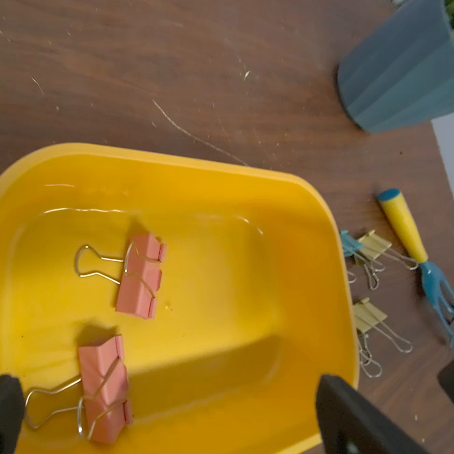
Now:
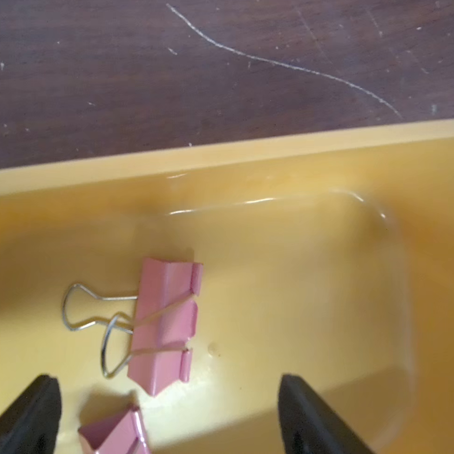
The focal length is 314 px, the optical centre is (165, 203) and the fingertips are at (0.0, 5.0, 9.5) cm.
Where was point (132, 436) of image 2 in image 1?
[115, 354]
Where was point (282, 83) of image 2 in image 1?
[210, 154]
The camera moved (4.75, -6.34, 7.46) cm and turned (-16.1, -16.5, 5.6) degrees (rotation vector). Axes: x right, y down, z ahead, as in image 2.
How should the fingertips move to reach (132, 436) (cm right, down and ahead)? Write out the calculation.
Same point in image 1: (115, 354)
Lens distortion: small
With the camera's turn undone = (115, 354) rotated by (16.1, 16.5, -5.6) degrees = (217, 255)
Shift in y = 255 − 436 = -181 px
Pixels from centre = 255 − 203 = 52 px
Depth = (focal length × move down − pixels from centre × move ahead) ÷ shift = (314 × (-6.34) − 52 × 7.46) ÷ (-181) = (-1990.76 − 387.92) ÷ (-181) = -2378.68 ÷ (-181) = 13.1 cm
Right of the camera ≈ -1.4 cm
Down from the camera ≈ 9.1 cm
From the fingertips = (right, down, depth) − fingertips = (-1.4, 9.1, 13.1) − (0.0, 5.0, 9.5) = (-1.4, 4.1, 3.6) cm
Would the fingertips close on that exact spot? no
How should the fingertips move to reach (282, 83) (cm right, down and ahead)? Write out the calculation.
Same point in image 1: (210, 154)
Lens distortion: small
With the camera's turn undone = (210, 154) rotated by (16.1, 16.5, -5.6) degrees = (308, 37)
Shift in y = 37 − 83 = -46 px
Pixels from centre = 37 − 203 = -166 px
Depth = (focal length × move down − pixels from centre × move ahead) ÷ shift = (314 × (-6.34) − (-166) × 7.46) ÷ (-46) = (-1990.76 − (-1238.36)) ÷ (-46) = -752.4 ÷ (-46) = 16.4 cm
Right of the camera ≈ 6.1 cm
Down from the camera ≈ -5.9 cm
From the fingertips = (right, down, depth) − fingertips = (6.1, -5.9, 16.4) − (0.0, 5.0, 9.5) = (6.1, -10.9, 6.9) cm
Would the fingertips close on that exact spot? no
